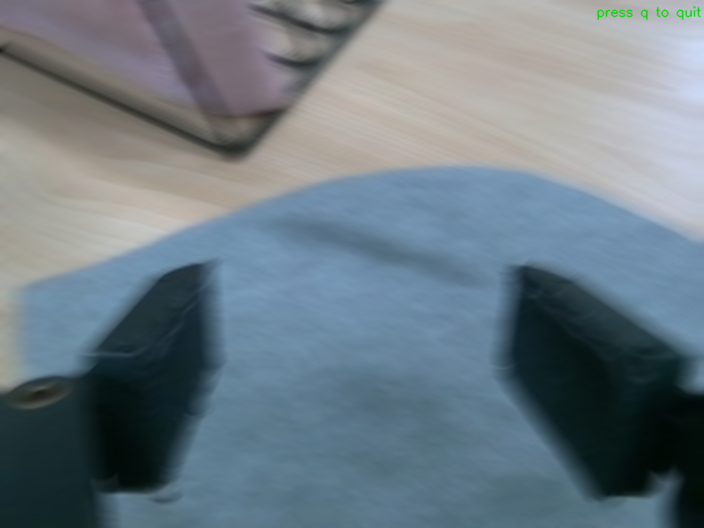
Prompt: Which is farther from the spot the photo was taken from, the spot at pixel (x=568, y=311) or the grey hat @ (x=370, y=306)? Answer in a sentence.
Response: My answer is the grey hat @ (x=370, y=306).

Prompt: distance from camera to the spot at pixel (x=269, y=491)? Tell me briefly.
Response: Looks like 5.2 in.

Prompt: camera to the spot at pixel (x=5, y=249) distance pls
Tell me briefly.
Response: Estimated at 6.5 in.

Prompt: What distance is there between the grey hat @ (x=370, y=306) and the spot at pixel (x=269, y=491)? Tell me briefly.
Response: Roughly 2.6 in in a straight line.

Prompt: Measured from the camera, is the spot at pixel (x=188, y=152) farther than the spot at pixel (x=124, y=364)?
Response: yep

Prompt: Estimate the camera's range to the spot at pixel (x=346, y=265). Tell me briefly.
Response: 6.7 in.

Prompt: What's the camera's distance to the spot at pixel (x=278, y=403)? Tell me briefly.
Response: Approximately 5.6 in.

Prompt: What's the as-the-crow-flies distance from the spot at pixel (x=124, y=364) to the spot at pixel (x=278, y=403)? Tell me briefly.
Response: Best guess: 3.3 in.

